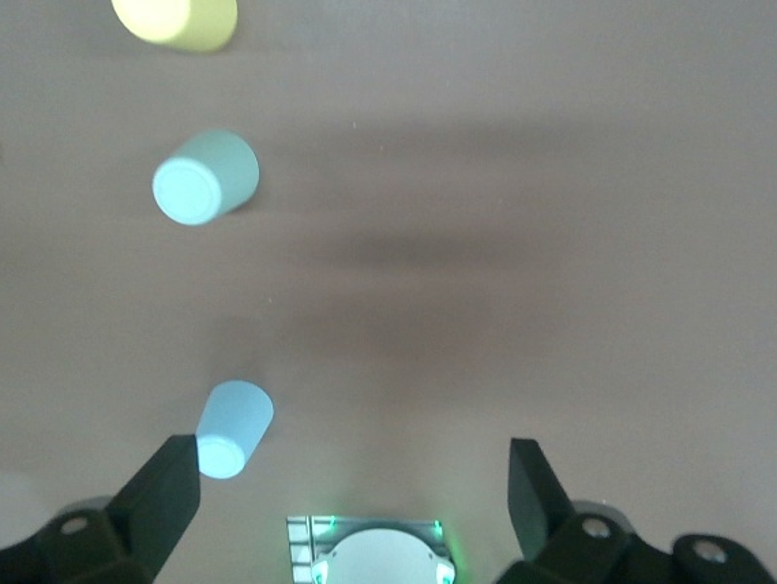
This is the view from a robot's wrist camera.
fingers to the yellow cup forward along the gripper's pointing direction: 0.23 m
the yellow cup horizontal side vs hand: left
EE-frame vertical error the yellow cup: up 0.22 m
